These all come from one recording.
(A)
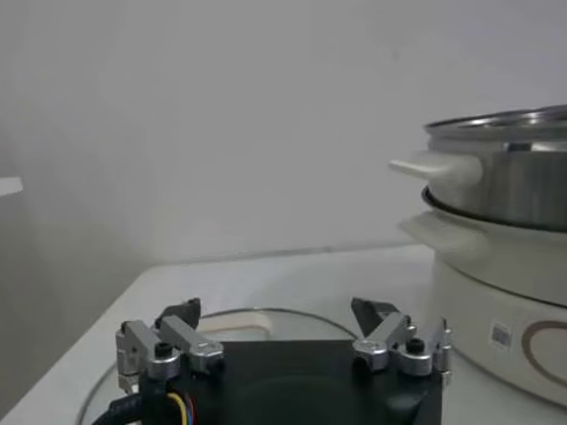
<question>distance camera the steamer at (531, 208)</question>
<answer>281 mm.</answer>
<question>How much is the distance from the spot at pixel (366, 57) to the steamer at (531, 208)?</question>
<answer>433 mm.</answer>
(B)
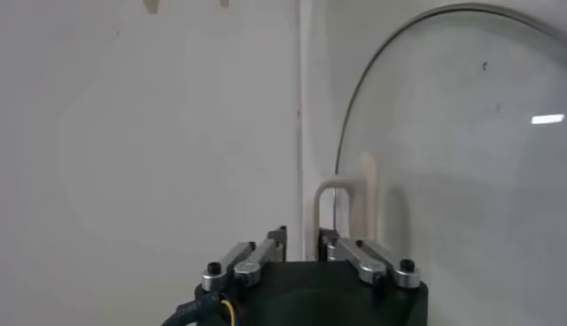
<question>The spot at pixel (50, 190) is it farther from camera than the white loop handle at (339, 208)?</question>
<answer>Yes.</answer>
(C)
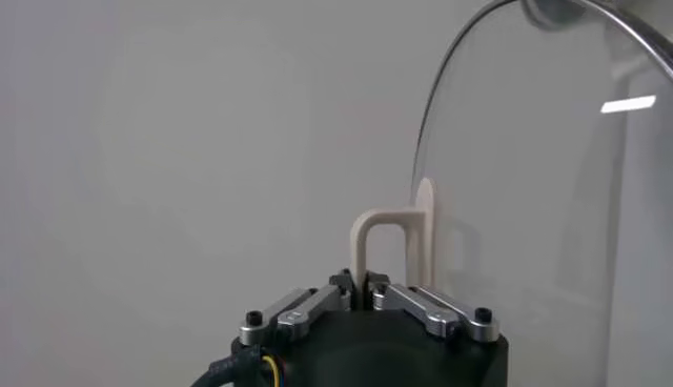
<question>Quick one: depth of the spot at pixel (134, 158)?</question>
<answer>583 mm.</answer>
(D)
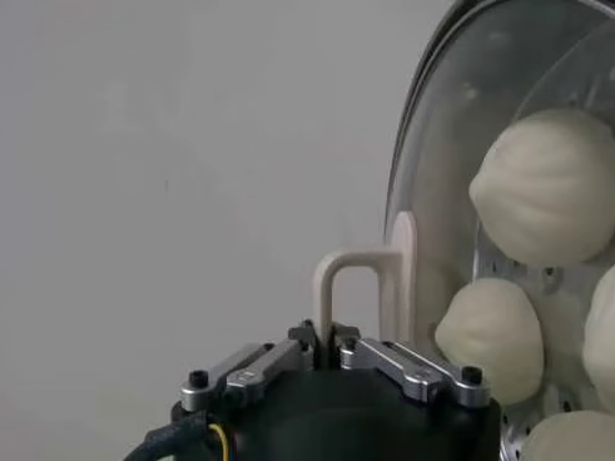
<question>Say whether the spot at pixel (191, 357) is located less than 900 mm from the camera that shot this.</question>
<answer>Yes.</answer>
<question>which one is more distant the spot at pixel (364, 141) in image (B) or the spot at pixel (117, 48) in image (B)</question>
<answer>The spot at pixel (117, 48) in image (B).</answer>
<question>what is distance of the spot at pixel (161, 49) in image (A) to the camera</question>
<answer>627 mm.</answer>
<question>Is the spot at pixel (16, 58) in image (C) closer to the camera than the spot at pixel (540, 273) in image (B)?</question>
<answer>No.</answer>
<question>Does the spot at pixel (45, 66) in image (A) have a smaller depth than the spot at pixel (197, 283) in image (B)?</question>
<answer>No.</answer>
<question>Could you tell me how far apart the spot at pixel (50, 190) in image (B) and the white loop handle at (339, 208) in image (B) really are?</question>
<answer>489 mm.</answer>
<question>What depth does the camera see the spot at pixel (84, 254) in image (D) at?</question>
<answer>489 mm.</answer>
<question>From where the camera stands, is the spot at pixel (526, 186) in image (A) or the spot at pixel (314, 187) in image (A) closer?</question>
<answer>The spot at pixel (526, 186) in image (A).</answer>
